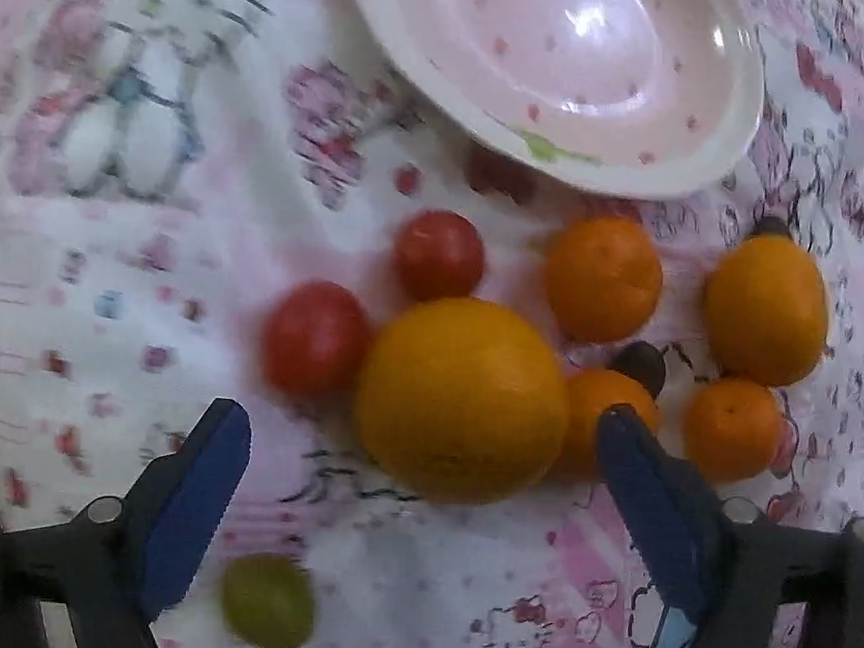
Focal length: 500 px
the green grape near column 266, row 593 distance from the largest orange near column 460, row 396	82mm
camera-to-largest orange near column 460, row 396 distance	121mm
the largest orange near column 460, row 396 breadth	58mm
